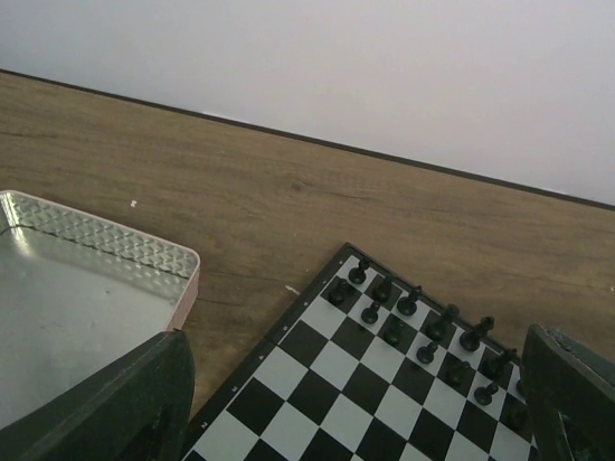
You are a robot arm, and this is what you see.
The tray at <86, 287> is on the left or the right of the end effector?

I'd say left.

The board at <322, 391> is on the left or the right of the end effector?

I'd say left.

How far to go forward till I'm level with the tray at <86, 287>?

Approx. 0.222 m.

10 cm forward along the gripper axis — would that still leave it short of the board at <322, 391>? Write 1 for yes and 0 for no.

1

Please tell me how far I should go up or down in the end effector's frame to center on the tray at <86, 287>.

For the arm to point straight at the tray at <86, 287>, its up/down shift in gripper coordinates is 0.148 m down.

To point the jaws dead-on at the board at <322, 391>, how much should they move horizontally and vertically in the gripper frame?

Move the gripper 0.027 m to the left and 0.214 m down.

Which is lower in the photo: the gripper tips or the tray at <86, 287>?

In the photo, the gripper tips appear lower than the tray at <86, 287>.

